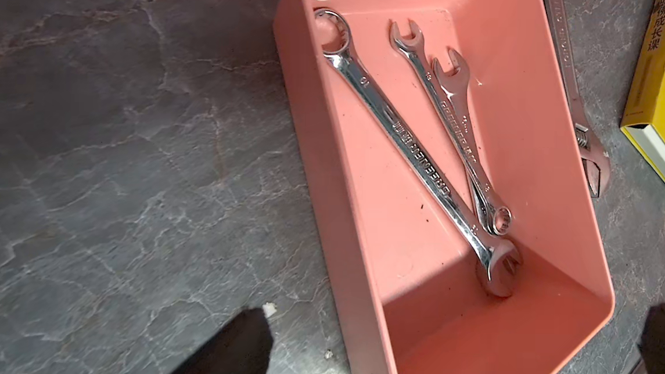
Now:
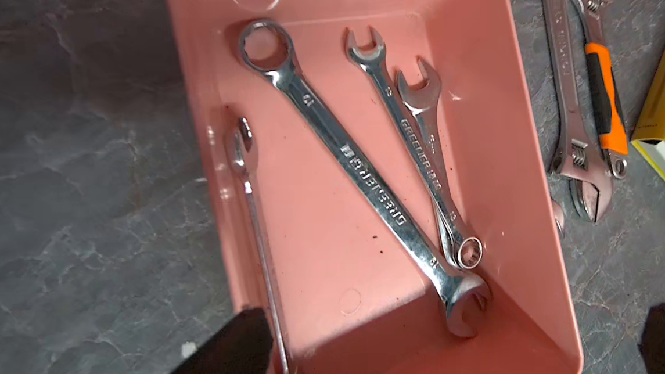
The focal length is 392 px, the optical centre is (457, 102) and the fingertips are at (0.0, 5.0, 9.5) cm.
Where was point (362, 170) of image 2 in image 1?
[411, 145]
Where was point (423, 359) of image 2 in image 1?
[467, 319]
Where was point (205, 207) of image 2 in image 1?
[278, 177]
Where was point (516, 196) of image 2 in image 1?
[545, 167]
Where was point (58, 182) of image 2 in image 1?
[152, 151]
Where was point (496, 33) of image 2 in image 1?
[527, 22]
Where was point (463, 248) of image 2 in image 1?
[496, 217]
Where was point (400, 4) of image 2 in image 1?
[433, 1]
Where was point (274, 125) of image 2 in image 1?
[333, 103]
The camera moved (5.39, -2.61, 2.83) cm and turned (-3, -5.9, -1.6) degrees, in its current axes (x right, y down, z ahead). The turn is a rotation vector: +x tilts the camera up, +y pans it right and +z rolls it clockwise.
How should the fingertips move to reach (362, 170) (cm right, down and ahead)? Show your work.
In image 1: (411, 145)
Lens distortion: small
Without the rotation = (411, 145) rotated by (3, 5.9, 1.6) degrees = (451, 123)
Shift in x = 451 - 362 = 89 px
Pixels from centre = 451 - 457 = -6 px
Depth = (focal length * move right - pixels from centre * move ahead) / shift = (392 * 5.39 - (-6) * 2.83) / 89 = (2112.88 - (-16.98)) / 89 = 2129.86 / 89 = 23.9 cm
Right of the camera ≈ -5.8 cm
Down from the camera ≈ 3.8 cm
Offset = (right, down, depth) - fingertips = (-5.8, 3.8, 23.9) - (0.0, 5.0, 9.5) = (-5.8, -1.2, 14.4) cm
Would the fingertips close on that exact spot? no
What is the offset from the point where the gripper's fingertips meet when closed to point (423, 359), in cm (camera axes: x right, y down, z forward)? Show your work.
In image 1: (467, 319)
Lens distortion: small
Without the rotation = (467, 319) rotated by (3, 5.9, 1.6) degrees = (501, 295)
Shift in x = 501 - 423 = 78 px
Pixels from centre = 501 - 457 = 44 px
Depth = (focal length * move right - pixels from centre * move ahead) / shift = (392 * 5.39 - 44 * 2.83) / 78 = (2112.88 - 124.52) / 78 = 1988.36 / 78 = 25.5 cm
Right of the camera ≈ -2.2 cm
Down from the camera ≈ 15.7 cm
Offset = (right, down, depth) - fingertips = (-2.2, 15.7, 25.5) - (0.0, 5.0, 9.5) = (-2.2, 10.7, 16.0) cm
Would the fingertips close on that exact spot? no
